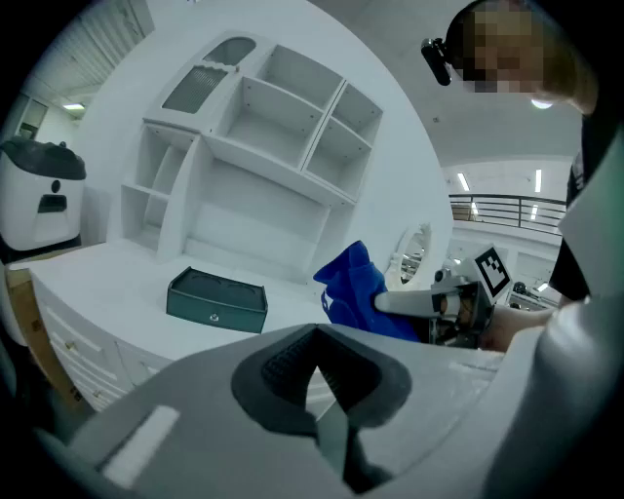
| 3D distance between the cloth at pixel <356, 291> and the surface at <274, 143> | 841 mm |
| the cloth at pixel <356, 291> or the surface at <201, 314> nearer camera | the cloth at pixel <356, 291> |
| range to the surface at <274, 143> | 669 mm |
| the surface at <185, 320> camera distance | 265 mm |
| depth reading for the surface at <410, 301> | 143 mm |
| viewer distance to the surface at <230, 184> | 658 mm |
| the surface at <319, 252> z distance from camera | 833 mm |
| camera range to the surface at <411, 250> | 1337 mm |
